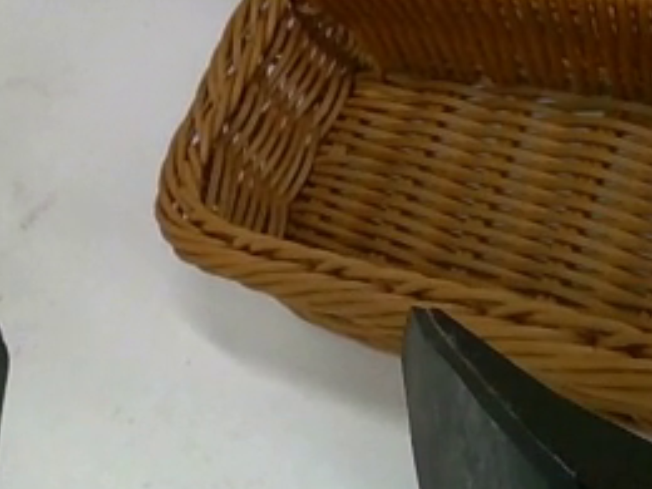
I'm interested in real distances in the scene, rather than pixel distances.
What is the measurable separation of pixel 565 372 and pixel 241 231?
101mm

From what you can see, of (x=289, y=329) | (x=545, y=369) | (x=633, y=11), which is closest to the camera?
(x=545, y=369)

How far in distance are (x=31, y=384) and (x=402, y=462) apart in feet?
0.52

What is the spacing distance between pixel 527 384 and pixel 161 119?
326 millimetres

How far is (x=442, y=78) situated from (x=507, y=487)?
0.850 feet

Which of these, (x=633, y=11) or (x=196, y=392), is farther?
(x=196, y=392)

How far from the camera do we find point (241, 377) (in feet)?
1.10

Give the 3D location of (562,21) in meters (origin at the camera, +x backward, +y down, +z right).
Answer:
(-0.284, -0.063, 0.067)

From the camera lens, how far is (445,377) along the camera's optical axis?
0.402 feet

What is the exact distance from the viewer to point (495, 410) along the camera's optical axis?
0.10 m

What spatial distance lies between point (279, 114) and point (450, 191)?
0.206ft

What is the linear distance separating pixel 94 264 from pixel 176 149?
106 millimetres

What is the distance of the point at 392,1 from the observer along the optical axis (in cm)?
30.9

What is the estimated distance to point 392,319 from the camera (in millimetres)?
249

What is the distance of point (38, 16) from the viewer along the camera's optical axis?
50.0 cm

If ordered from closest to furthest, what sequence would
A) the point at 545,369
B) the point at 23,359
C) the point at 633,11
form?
the point at 545,369 → the point at 633,11 → the point at 23,359

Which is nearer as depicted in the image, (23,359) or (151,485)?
(151,485)

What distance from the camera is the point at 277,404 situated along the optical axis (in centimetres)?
32.4

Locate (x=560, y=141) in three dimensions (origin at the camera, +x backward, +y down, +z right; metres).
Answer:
(-0.315, -0.032, 0.073)

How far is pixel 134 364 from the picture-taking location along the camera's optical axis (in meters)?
0.36

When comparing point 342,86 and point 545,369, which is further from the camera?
point 342,86

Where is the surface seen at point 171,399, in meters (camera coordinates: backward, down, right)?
(-0.343, 0.054, -0.054)

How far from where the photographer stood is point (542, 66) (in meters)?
0.31
